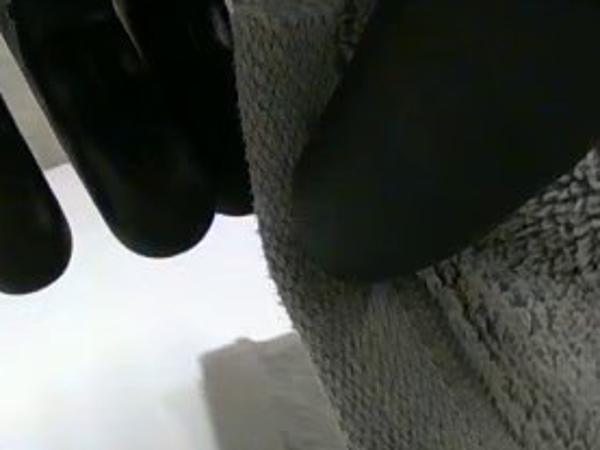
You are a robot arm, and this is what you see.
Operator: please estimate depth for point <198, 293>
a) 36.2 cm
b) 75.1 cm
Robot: a
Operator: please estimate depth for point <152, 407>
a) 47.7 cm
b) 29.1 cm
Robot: b
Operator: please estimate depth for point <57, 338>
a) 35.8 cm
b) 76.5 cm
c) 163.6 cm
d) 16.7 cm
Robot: a
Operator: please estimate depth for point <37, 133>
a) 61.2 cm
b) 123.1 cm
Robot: a
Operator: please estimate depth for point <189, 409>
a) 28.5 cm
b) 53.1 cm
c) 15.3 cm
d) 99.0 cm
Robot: a
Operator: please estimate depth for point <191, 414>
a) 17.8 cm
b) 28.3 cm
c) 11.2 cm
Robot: b
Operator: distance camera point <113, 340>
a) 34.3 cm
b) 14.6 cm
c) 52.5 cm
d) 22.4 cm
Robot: a
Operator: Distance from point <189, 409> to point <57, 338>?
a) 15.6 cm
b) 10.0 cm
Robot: b
